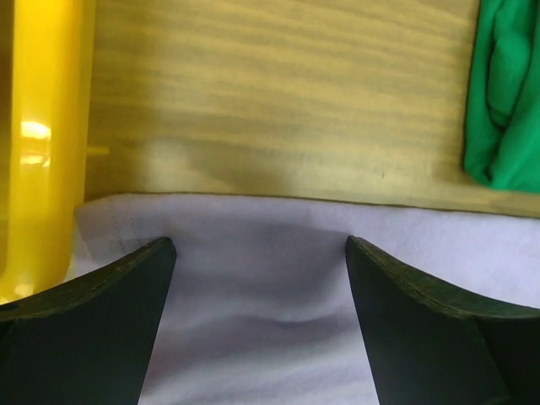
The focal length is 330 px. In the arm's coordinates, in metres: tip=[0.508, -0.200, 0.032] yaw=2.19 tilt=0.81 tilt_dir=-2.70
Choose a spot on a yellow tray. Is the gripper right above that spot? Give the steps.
Yellow tray: at (38, 126)
Where the gripper would land: (258, 241)
Gap right in the picture ≈ -0.064 m
Gap up in the picture ≈ 0.043 m
Picture right, in the arm's axes = (cos(yaw), sin(yaw)) = (cos(2.19), sin(2.19)) = (-0.580, 0.814)
Picture up, in the arm's axes = (-sin(yaw), cos(yaw)) = (-0.814, -0.580)
Move = gap right * picture right + gap up * picture up = -0.064 * (-0.580, 0.814) + 0.043 * (-0.814, -0.580) = (0.002, -0.077) m
New position = tip + move = (0.508, -0.200) + (0.002, -0.077) = (0.510, -0.277) m
Distance to move = sqrt(0.002^2 + (-0.077)^2) = 0.077 m
Lined up (within 0.02 m)? 0.077 >= 0.02, so no
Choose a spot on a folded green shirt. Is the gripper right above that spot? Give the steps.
Folded green shirt: at (506, 93)
Where the gripper would land: (258, 241)
Gap right in the picture ≈ 0.113 m
Gap up in the picture ≈ 0.067 m
Picture right, in the arm's axes = (cos(yaw), sin(yaw)) = (cos(2.19), sin(2.19)) = (-0.580, 0.814)
Picture up, in the arm's axes = (-sin(yaw), cos(yaw)) = (-0.814, -0.580)
Move = gap right * picture right + gap up * picture up = 0.113 * (-0.580, 0.814) + 0.067 * (-0.814, -0.580) = (-0.120, 0.053) m
New position = tip + move = (0.508, -0.200) + (-0.120, 0.053) = (0.388, -0.147) m
Distance to move = sqrt((-0.120)^2 + 0.053^2) = 0.131 m
Lined up (within 0.02 m)? 0.131 >= 0.02, so no
